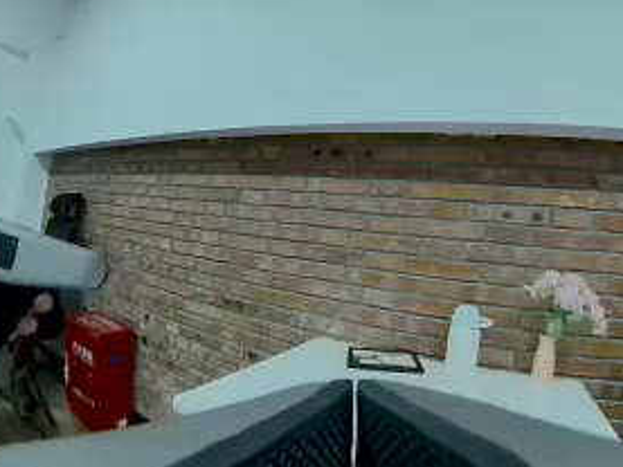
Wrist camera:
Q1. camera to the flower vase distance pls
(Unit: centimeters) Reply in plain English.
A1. In this image, the depth of the flower vase is roughly 75.2 centimetres.

